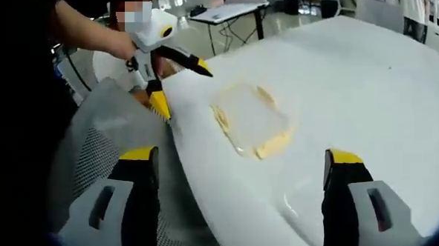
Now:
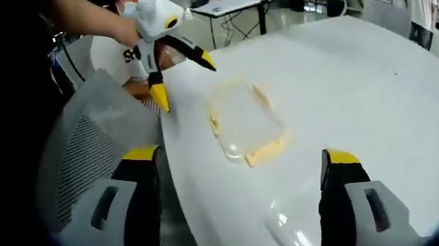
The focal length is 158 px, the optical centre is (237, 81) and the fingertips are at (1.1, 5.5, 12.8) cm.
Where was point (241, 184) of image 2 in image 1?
[253, 175]
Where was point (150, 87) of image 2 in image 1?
[149, 95]
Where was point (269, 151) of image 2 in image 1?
[276, 144]
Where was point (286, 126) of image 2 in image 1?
[290, 121]
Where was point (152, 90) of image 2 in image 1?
[152, 97]
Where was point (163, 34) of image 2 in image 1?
[158, 44]
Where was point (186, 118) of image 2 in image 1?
[194, 120]
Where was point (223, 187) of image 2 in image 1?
[235, 179]
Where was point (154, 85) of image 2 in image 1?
[153, 92]
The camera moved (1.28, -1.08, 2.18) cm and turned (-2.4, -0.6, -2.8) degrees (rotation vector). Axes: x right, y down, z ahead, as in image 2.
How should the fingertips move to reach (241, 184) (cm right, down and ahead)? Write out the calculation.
In image 1: (253, 175)
Lens distortion: too large to triangulate
Estimated depth ≈ 18.4 cm
Right of the camera ≈ 0.5 cm
Down from the camera ≈ 14.1 cm
From the fingertips = (right, down, depth) - fingertips = (0.5, 14.1, 18.4) - (1.1, 5.5, 12.8) = (-0.6, 8.6, 5.6) cm
Would closing now pinch that exact spot? no
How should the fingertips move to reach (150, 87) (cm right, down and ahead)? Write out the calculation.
In image 1: (149, 95)
Lens distortion: too large to triangulate
Estimated depth ≈ 23.2 cm
Right of the camera ≈ -14.4 cm
Down from the camera ≈ 0.9 cm
From the fingertips = (right, down, depth) - fingertips = (-14.4, 0.9, 23.2) - (1.1, 5.5, 12.8) = (-15.5, -4.6, 10.4) cm
Would closing now pinch that exact spot? no
